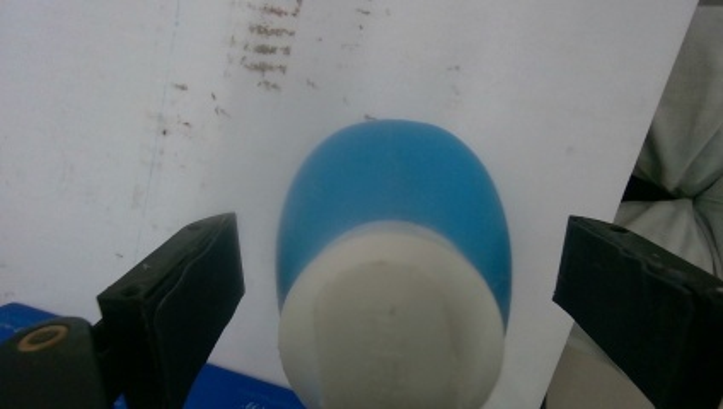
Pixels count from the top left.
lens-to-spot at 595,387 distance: 38.0 inches
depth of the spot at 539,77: 8.8 inches
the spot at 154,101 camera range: 9.6 inches
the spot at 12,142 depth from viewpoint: 10.1 inches
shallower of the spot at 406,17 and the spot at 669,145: the spot at 406,17
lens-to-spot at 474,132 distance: 9.1 inches
